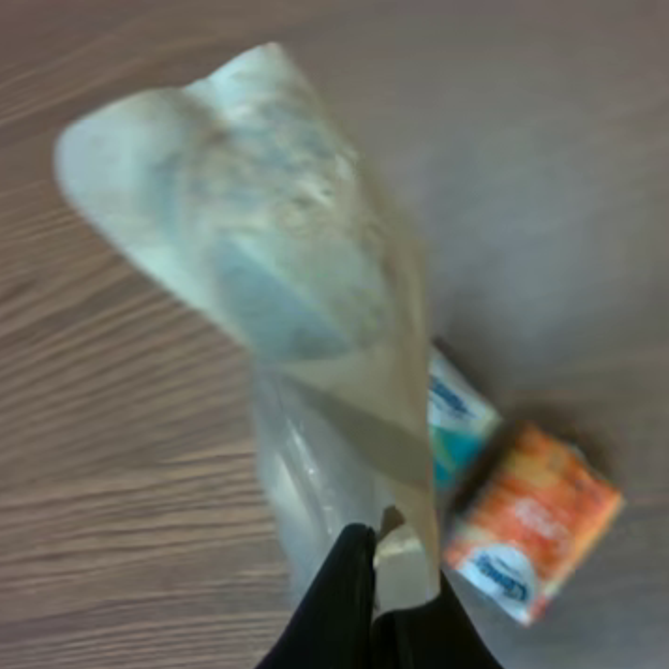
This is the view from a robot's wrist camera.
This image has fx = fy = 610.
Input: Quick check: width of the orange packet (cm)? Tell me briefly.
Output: The orange packet is approximately 4.9 cm in width.
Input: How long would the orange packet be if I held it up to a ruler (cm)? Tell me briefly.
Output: The span of the orange packet along its longest direction is 7.3 cm.
